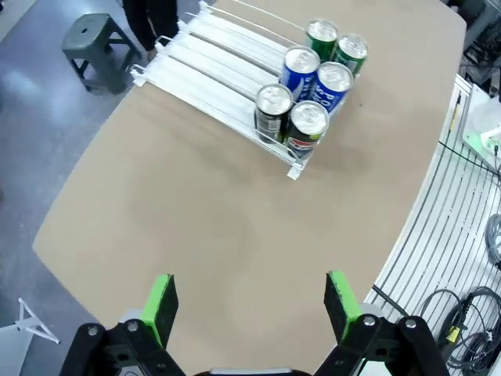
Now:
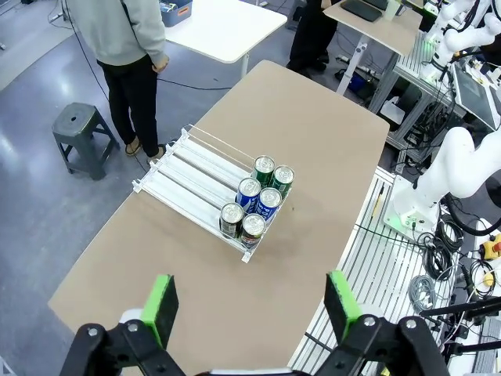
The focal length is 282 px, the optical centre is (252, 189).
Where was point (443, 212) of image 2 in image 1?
out of view
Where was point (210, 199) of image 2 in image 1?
[241, 87]
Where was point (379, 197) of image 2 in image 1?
[456, 107]
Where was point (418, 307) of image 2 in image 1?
[493, 255]
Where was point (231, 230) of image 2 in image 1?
[272, 129]
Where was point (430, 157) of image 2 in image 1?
[490, 80]
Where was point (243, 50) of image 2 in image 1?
out of view
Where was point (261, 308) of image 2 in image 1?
[315, 247]
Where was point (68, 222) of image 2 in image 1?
[86, 143]
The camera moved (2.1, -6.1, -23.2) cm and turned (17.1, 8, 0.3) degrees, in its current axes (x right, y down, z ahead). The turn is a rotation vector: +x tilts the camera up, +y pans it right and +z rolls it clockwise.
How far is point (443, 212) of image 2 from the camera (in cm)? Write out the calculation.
Same point in image 1: out of view, so can't triangulate
Depth by eye ≈ 103.3 cm
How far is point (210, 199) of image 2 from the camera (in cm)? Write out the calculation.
Same point in image 1: (241, 87)
Lens distortion: too large to triangulate
Depth by eye ≈ 77.2 cm
